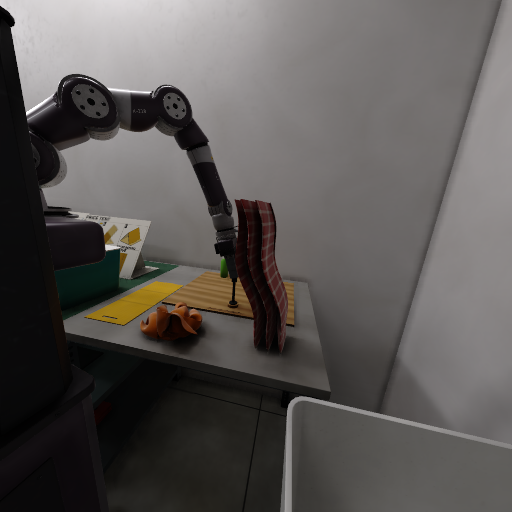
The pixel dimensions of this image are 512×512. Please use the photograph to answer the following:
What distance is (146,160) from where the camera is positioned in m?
1.051

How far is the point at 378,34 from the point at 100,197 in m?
1.587

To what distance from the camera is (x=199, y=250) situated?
1111 millimetres

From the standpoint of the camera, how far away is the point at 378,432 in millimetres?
321

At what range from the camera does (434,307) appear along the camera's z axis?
0.812 meters

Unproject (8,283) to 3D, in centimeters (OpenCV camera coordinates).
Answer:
(-26.7, 3.0, 20.4)

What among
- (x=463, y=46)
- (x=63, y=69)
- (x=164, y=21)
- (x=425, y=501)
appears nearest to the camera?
(x=425, y=501)

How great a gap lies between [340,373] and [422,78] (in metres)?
1.462

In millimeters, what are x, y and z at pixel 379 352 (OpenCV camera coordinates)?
(681, 532, 1043)

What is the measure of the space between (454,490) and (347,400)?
3.249 ft

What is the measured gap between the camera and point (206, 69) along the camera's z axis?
0.899 metres

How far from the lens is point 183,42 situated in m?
0.893

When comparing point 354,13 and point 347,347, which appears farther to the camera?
point 347,347

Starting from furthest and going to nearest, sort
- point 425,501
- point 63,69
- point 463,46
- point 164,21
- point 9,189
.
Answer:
1. point 63,69
2. point 164,21
3. point 463,46
4. point 425,501
5. point 9,189

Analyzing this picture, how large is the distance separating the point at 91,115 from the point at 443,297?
4.070ft

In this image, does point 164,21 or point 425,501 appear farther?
point 164,21

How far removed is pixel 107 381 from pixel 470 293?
1.431m

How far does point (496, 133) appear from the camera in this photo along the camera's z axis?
64.1cm

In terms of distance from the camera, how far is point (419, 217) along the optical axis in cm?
86.9

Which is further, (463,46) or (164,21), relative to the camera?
(164,21)

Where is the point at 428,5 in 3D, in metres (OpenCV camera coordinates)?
(0.652, -0.946, 0.715)

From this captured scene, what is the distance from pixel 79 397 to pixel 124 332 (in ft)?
0.918

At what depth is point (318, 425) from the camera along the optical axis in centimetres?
33.9
